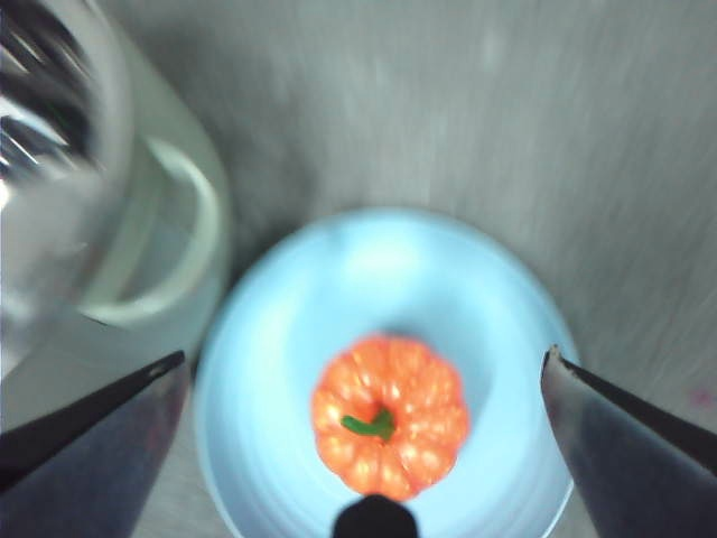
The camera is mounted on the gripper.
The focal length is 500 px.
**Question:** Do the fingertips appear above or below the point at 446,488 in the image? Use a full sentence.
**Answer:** In the image, the fingertips are above the point at 446,488.

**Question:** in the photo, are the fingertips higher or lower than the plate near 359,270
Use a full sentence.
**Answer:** In the photo, the fingertips appear lower than the plate near 359,270.

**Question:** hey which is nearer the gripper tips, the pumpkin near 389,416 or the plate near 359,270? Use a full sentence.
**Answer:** The hand is nearer to either the pumpkin near 389,416 or the plate near 359,270, and that one is the pumpkin.

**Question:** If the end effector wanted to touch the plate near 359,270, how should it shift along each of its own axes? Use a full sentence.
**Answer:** In gripper coordinates, the offset from the fingertips to the plate near 359,270 is 0.5 cm left, 4.1 cm down and 17.0 cm forward.

